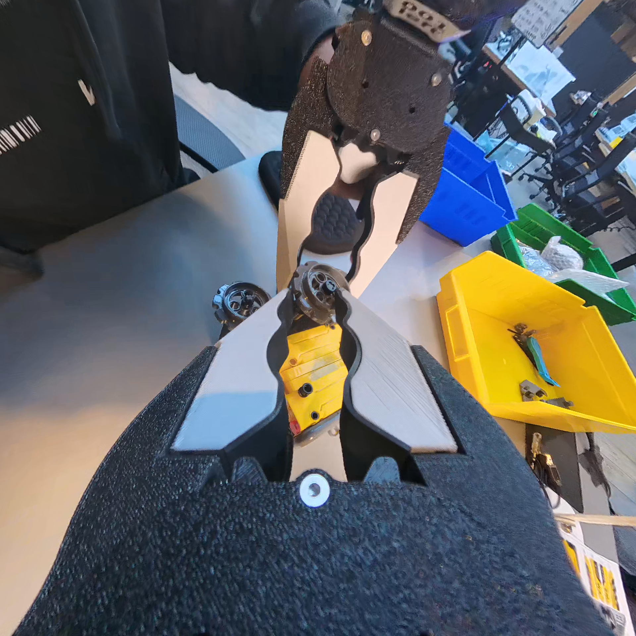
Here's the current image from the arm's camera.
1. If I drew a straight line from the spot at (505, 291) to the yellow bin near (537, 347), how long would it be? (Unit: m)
0.139 m
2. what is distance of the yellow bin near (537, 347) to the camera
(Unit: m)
0.483 m
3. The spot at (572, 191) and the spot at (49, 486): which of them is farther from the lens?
the spot at (572, 191)
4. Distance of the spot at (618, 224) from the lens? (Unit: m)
3.201 m
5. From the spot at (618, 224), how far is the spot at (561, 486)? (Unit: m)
4.519 m
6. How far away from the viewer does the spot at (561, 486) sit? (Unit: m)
0.383 m
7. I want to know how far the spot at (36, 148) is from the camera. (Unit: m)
0.176 m
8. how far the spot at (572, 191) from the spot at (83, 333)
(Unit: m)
3.857 m
